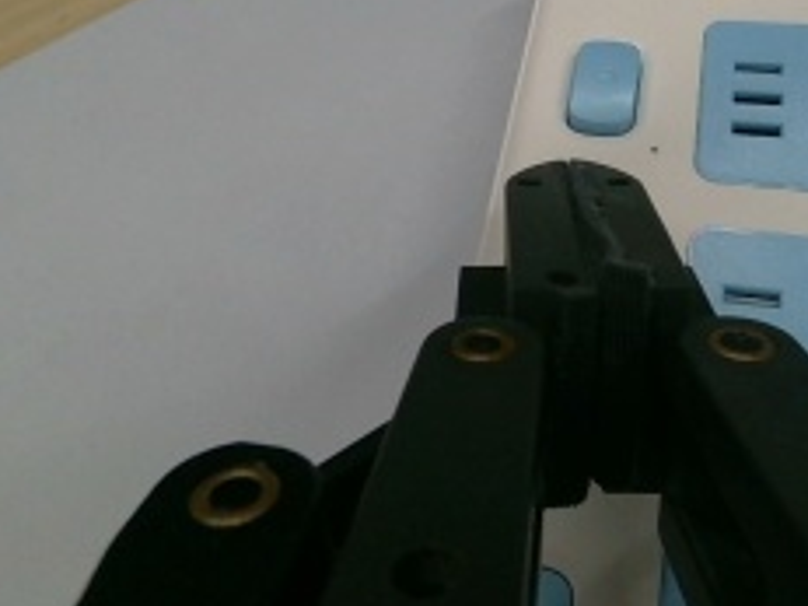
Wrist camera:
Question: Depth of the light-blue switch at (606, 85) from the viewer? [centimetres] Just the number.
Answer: 12.9

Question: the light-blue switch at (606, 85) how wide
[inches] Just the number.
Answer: 0.5

